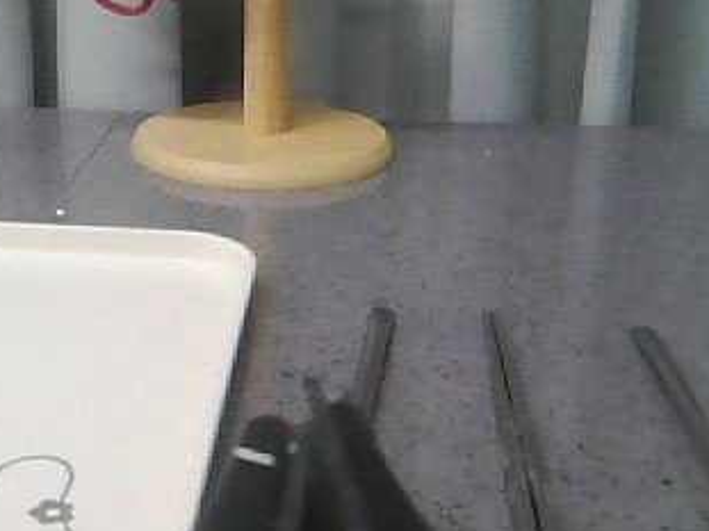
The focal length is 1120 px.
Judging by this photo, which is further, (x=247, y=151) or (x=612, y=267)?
(x=247, y=151)

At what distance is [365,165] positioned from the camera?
1.981ft

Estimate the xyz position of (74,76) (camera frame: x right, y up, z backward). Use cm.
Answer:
(-18.1, 12.2, -71.1)

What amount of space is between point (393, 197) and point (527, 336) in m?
0.166

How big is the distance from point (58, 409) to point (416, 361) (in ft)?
0.409

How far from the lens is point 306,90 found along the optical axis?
718 millimetres

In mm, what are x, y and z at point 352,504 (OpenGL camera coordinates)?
(0, -19, -93)

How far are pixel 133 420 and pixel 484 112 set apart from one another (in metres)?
0.434

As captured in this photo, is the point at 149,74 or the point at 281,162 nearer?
the point at 281,162

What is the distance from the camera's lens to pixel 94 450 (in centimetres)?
33.2

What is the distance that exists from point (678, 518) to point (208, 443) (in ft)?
0.428

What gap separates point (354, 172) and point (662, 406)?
0.258 metres

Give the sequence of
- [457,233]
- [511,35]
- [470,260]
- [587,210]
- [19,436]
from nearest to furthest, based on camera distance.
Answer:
[19,436]
[470,260]
[457,233]
[587,210]
[511,35]

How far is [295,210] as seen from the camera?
54.7 cm

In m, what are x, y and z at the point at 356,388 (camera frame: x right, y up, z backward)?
(0.001, -0.040, -0.375)

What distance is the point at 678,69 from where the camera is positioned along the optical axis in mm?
732

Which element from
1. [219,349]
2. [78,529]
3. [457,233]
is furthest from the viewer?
[457,233]

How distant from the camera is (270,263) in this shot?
0.479 metres

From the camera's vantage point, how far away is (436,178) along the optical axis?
23.83 inches

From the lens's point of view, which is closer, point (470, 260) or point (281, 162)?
point (470, 260)

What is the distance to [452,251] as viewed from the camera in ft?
1.652

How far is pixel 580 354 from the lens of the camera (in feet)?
1.354

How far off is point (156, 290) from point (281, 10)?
22.5 centimetres
